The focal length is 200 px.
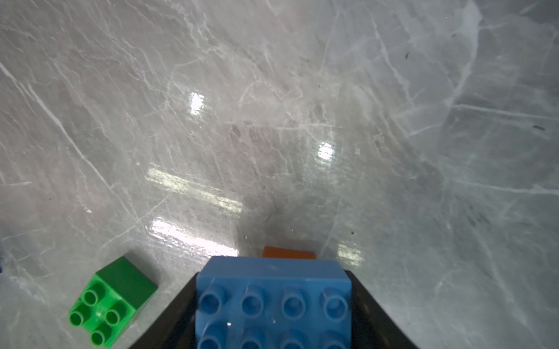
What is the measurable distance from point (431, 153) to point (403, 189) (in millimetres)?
24

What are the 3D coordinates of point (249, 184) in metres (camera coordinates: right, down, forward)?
(-0.015, 0.008, 0.122)

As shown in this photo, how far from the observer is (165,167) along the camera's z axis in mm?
125

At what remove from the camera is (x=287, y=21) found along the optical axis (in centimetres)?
11.4

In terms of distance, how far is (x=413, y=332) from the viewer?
119 millimetres

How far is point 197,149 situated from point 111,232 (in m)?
0.080

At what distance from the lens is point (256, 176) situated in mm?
121

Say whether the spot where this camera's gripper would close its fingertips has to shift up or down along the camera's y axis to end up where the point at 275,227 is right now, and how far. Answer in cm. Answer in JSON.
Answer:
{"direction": "up", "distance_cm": 1.7}

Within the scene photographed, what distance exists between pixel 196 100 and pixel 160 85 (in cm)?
2.5

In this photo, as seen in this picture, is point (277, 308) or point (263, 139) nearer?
point (277, 308)

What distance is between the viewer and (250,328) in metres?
0.074

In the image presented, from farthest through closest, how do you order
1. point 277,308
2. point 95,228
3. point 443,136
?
1. point 95,228
2. point 443,136
3. point 277,308

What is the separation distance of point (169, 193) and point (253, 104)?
0.076 m

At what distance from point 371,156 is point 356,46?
2.32 inches

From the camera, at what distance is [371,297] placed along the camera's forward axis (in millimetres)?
74

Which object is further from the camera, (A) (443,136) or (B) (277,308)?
(A) (443,136)

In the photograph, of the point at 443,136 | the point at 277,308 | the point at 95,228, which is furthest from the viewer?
the point at 95,228

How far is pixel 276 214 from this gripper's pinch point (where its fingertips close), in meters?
0.036

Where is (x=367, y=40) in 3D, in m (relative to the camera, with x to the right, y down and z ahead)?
(0.054, -0.069, 0.111)

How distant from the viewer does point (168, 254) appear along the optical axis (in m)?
0.129

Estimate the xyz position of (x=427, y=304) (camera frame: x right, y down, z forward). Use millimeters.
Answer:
(93, 75, 117)

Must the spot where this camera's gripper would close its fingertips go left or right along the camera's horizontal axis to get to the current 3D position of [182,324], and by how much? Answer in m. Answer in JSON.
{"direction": "left", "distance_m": 0.033}

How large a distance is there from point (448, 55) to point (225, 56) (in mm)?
126

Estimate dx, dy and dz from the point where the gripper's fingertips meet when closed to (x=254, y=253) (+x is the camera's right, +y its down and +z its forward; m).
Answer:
(-0.013, -0.001, 0.029)

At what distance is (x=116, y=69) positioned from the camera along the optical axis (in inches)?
4.88

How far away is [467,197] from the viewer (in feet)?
0.367
